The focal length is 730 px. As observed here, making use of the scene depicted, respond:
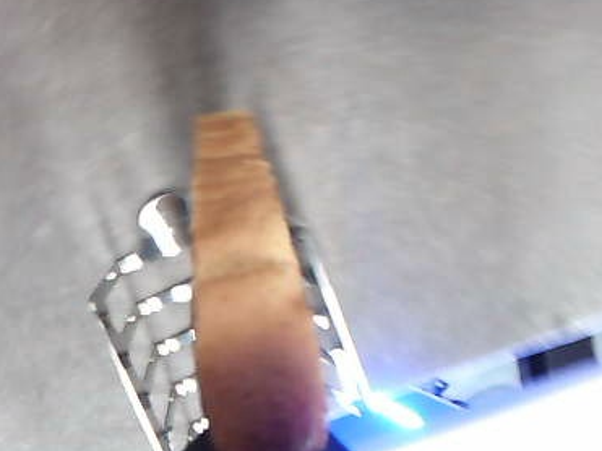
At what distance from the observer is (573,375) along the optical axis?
362 mm

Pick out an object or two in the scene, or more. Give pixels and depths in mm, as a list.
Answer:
- bread (252, 291): 103 mm
- rack (148, 333): 299 mm

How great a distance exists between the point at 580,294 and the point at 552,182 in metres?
0.055

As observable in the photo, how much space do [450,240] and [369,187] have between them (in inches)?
1.80

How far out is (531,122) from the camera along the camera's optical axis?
1.109ft

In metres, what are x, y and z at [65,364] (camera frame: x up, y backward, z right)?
(-0.056, -0.291, -0.095)

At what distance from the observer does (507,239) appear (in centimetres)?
34.0

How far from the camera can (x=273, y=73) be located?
305 millimetres

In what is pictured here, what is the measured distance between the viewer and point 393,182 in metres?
0.323

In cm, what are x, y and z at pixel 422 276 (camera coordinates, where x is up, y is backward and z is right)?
(-2.3, -33.0, 5.4)

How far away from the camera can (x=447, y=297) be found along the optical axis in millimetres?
335

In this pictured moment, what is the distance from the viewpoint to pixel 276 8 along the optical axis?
0.994 ft

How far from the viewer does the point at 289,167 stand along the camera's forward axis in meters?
0.310

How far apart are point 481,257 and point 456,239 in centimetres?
1.5

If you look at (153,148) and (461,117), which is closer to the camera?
(153,148)

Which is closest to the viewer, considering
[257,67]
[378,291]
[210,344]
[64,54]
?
[210,344]

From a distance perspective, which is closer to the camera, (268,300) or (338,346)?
(268,300)

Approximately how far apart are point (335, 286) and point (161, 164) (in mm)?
91
